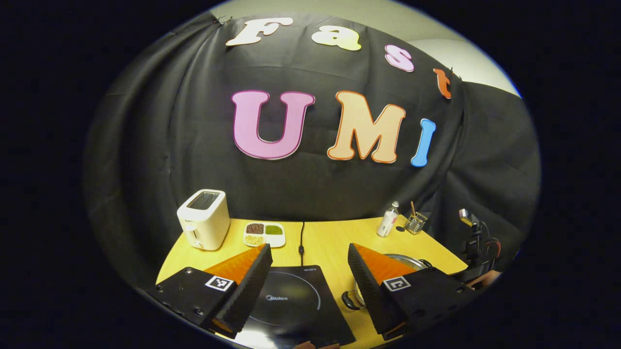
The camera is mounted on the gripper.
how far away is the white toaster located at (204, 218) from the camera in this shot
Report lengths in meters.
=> 0.35 m.
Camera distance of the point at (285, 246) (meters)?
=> 0.49 m.
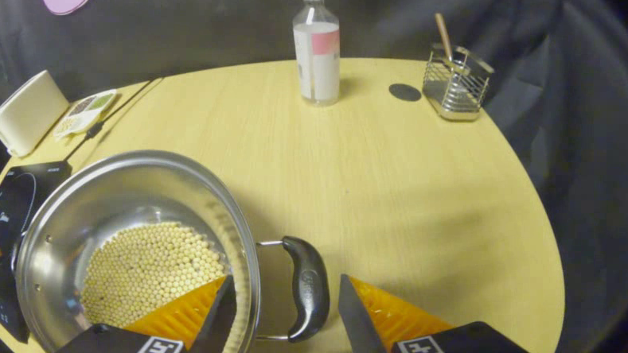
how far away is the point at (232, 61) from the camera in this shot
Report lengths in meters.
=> 0.47 m.
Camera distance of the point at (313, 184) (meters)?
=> 0.28 m.
